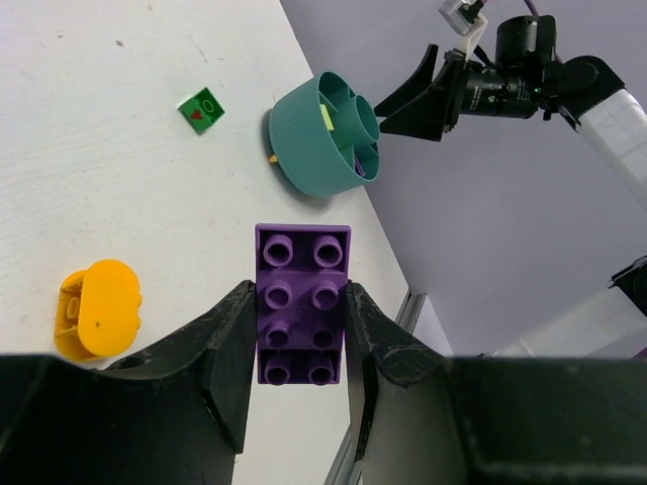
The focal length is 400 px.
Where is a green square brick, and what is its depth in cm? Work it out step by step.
Location: (200, 110)
Edges: (192, 98), (211, 124)
Size in pixels = √((211 − 192)² + (124 − 98)²) = 32 px
Physical size ≈ 3.0 cm
Distance from the camera = focal length × physical size ÷ size in pixels = 400 × 3.0 ÷ 32 = 37.5 cm
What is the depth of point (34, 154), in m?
0.271
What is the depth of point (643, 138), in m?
0.438
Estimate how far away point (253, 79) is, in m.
0.528
